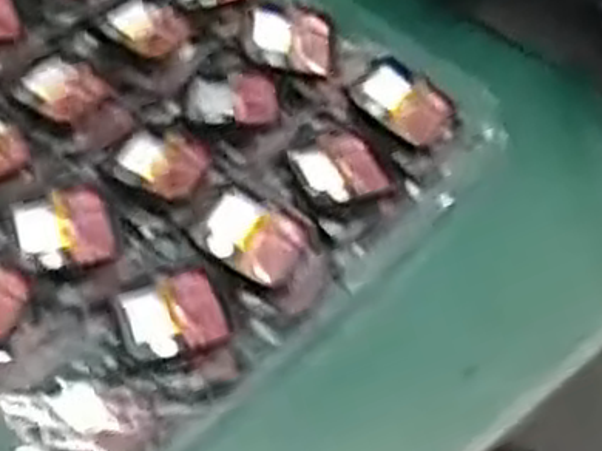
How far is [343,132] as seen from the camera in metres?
0.49

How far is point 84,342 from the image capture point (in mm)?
423

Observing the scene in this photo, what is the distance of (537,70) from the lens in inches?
21.91

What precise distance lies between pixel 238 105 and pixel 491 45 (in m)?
0.15

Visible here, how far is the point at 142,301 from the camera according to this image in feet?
1.41

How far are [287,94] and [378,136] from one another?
0.05 metres

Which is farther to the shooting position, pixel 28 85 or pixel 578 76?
pixel 578 76

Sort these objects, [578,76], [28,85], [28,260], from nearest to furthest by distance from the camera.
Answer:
[28,260]
[28,85]
[578,76]

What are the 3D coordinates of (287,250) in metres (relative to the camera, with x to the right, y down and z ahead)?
(-0.005, 0.010, 0.454)

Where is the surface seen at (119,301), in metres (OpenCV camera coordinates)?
(-0.068, 0.028, 0.428)

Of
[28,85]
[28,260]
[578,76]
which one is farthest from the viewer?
[578,76]

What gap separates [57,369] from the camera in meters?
0.42

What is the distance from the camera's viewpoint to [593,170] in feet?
1.83

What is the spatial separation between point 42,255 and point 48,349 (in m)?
0.04

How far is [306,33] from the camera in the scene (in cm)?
52.2

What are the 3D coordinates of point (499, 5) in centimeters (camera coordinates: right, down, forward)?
(9.4, -10.5, 56.1)

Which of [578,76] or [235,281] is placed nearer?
[235,281]

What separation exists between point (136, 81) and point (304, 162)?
85 mm

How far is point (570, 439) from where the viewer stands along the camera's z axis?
4.677ft

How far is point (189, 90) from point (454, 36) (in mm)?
155

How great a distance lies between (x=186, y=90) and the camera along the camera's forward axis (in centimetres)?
50.0

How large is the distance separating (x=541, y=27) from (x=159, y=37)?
17.8 centimetres

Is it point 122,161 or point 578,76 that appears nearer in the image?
point 122,161
